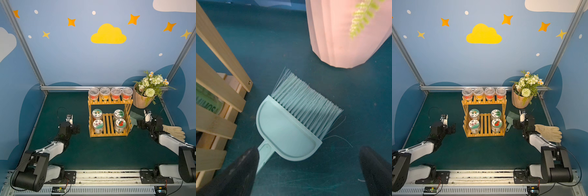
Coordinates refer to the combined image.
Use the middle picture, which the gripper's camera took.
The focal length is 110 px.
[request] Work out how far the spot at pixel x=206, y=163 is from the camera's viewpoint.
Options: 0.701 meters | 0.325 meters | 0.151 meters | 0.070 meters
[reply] 0.151 meters
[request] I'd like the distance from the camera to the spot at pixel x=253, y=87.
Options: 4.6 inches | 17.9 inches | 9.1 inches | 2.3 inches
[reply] 9.1 inches
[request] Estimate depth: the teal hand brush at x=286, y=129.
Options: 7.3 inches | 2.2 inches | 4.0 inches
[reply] 7.3 inches
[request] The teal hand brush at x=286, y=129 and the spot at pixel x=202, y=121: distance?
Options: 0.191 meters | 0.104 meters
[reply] 0.104 meters
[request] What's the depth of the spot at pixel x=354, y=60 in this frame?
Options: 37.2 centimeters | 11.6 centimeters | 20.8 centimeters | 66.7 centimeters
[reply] 20.8 centimeters
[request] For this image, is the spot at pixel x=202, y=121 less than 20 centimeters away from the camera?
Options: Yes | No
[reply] Yes
